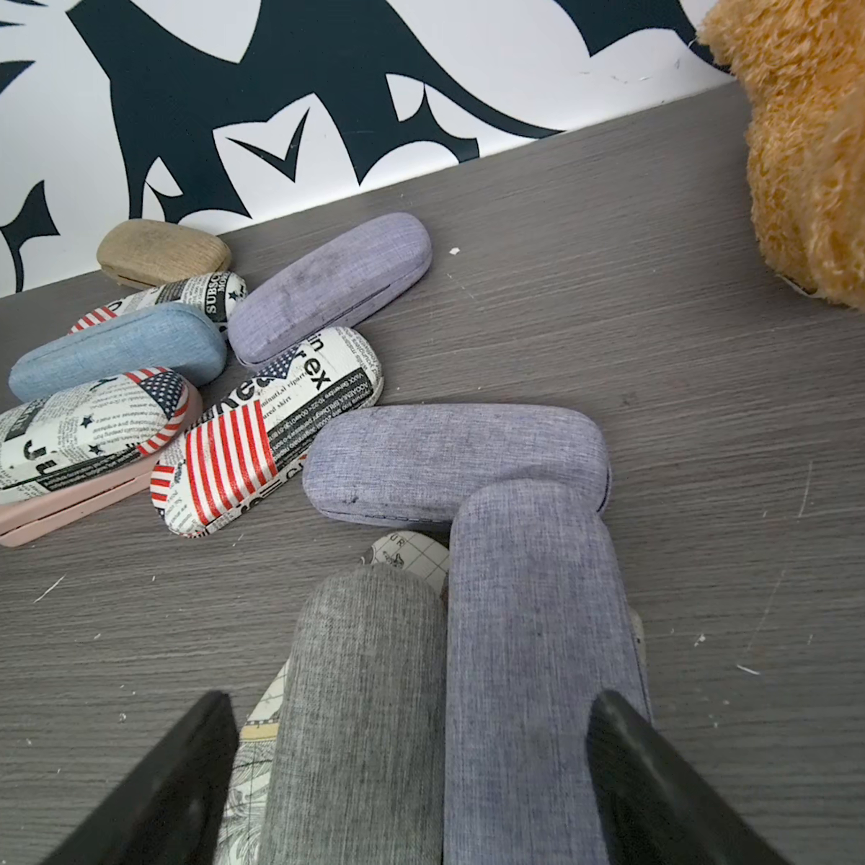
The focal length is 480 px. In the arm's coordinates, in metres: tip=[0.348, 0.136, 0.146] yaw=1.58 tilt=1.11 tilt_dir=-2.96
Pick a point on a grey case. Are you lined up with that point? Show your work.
Grey case: pixel (358, 720)
Where the gripper would land if lowered vertically: (487, 743)
Error right in the image: about -0.042 m
Error up in the image: about 0.007 m
Image right, in the arm's axes = (cos(yaw), sin(yaw)) = (cos(1.58), sin(1.58)) = (-0.009, 1.000)
Image up, in the arm's axes = (-sin(yaw), cos(yaw)) = (-1.000, -0.009)
Move = error right * image right + error up * image up = -0.042 * (-0.009, 1.000) + 0.007 * (-1.000, -0.009) = (-0.007, -0.042) m
Target = tip + move = (0.348, 0.136) + (-0.007, -0.042) = (0.341, 0.094) m
Length of the move = sqrt((-0.007)^2 + (-0.042)^2) = 0.043 m
Lined up (within 0.02 m)? 0.043 >= 0.02, so no
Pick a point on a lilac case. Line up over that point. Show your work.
Lilac case: pixel (531, 675)
Where the gripper would land if lowered vertically: (487, 743)
Error right in the image: about 0.014 m
Error up in the image: about 0.017 m
Image right, in the arm's axes = (cos(yaw), sin(yaw)) = (cos(1.58), sin(1.58)) = (-0.009, 1.000)
Image up, in the arm's axes = (-sin(yaw), cos(yaw)) = (-1.000, -0.009)
Move = error right * image right + error up * image up = 0.014 * (-0.009, 1.000) + 0.017 * (-1.000, -0.009) = (-0.017, 0.014) m
Target = tip + move = (0.348, 0.136) + (-0.017, 0.014) = (0.331, 0.150) m
Length of the move = sqrt((-0.017)^2 + 0.014^2) = 0.022 m
Lined up before the move (within 0.02 m)? 0.022 >= 0.02, so no
